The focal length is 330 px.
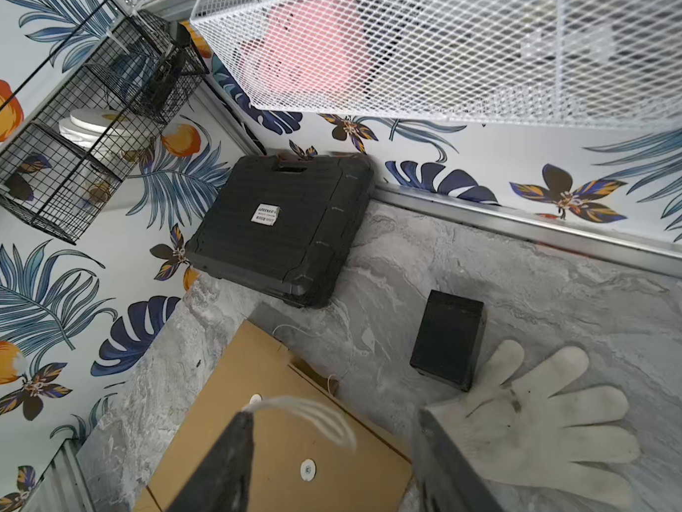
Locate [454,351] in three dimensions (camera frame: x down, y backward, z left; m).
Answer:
(0.109, -0.423, -0.140)

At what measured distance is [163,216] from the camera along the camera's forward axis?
748 millimetres

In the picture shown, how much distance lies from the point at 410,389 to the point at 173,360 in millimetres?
499

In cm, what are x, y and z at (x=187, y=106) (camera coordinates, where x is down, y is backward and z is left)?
(-31.3, -72.4, 34.5)

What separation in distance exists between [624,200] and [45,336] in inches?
38.38

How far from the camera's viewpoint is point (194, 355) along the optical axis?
26.63 inches

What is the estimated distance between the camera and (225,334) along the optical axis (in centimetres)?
66.5

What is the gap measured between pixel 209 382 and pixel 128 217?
14.40 inches

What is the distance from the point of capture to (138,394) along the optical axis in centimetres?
69.4

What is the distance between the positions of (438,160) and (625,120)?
14.28 inches

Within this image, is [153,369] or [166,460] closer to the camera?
[166,460]

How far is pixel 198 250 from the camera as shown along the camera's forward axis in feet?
2.308

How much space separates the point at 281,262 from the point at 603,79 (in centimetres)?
47.9

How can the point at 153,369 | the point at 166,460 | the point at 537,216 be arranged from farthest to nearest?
the point at 153,369, the point at 166,460, the point at 537,216

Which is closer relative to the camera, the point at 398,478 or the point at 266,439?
the point at 398,478

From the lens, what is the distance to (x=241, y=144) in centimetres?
82.0

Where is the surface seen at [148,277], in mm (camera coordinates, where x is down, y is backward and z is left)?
(43, -762, 445)

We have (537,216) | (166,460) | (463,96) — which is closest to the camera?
(463,96)

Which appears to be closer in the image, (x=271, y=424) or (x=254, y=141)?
(x=271, y=424)

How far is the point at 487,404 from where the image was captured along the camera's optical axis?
0.417m

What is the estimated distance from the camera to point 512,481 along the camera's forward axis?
377 mm

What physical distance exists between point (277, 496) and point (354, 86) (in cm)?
50.2

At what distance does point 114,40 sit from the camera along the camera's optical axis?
22.36 inches
